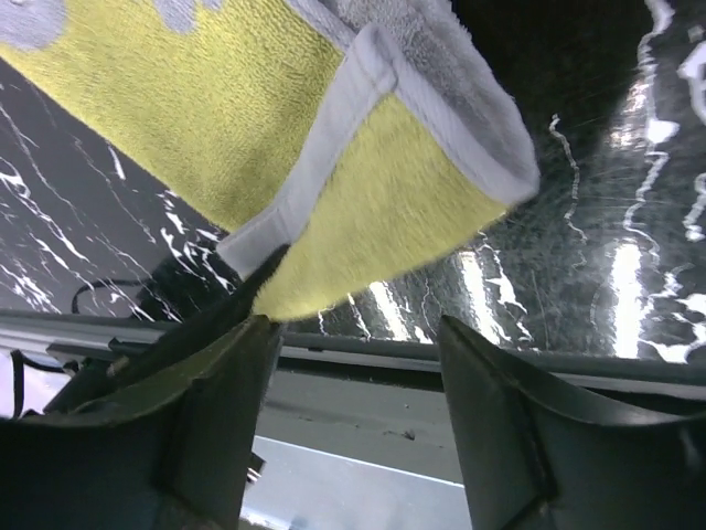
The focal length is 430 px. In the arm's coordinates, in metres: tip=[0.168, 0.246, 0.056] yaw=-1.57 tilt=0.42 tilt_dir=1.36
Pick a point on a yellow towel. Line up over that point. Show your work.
Yellow towel: at (206, 88)
Where the gripper would land: (399, 240)
Offset right in the image: about -0.076 m
Offset up in the image: about 0.054 m
Image right, in the arm's axes = (cos(yaw), sin(yaw)) = (cos(-1.57), sin(-1.57)) = (0.001, -1.000)
Image up, in the arm's axes = (-sin(yaw), cos(yaw)) = (1.000, 0.001)
Move = offset right * image right + offset up * image up = -0.076 * (0.001, -1.000) + 0.054 * (1.000, 0.001) = (0.054, 0.076) m
Target = tip + move = (0.168, 0.246) + (0.054, 0.076) = (0.222, 0.322) m
Distance to move = sqrt(0.054^2 + 0.076^2) = 0.093 m
Lined up already (within 0.02 m)? 0.093 >= 0.02, so no
